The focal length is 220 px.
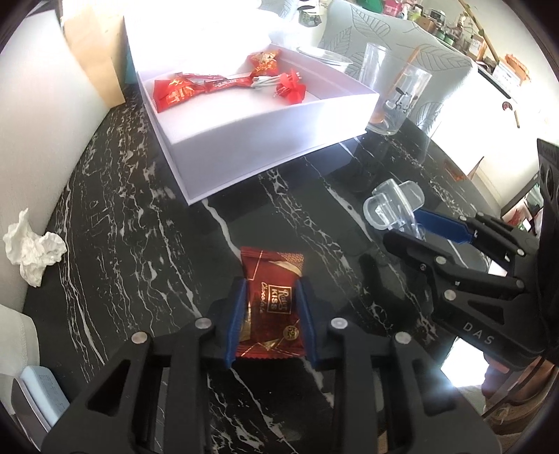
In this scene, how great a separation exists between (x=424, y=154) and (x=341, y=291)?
245 mm

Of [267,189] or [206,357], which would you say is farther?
[267,189]

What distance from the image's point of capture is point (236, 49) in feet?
0.823

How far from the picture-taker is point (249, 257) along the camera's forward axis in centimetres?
13.1

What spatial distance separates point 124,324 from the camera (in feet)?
0.356

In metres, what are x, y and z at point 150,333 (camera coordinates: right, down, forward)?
(-0.078, 0.070, 0.109)

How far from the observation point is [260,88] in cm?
26.4

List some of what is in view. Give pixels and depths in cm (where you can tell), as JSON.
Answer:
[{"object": "black marbled tabletop", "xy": [115, 223], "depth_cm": 14.5}, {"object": "dark red chocolate packet", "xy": [270, 300], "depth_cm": 11.5}, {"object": "crumpled white tissue", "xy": [33, 246]}, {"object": "stand", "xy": [393, 202], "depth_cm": 14.2}]

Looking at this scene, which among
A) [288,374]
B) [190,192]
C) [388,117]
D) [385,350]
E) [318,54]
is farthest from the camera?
[318,54]

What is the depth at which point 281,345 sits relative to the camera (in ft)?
0.345

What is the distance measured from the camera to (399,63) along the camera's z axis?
0.569 ft

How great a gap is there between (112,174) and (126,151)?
0.036 metres

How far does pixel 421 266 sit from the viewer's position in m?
0.107

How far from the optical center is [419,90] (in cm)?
16.7

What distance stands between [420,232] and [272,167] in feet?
0.460

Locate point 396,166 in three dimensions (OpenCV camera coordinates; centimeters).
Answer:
(14.3, -6.7, 21.1)

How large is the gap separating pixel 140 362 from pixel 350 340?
2.92 inches

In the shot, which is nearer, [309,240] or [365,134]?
[309,240]
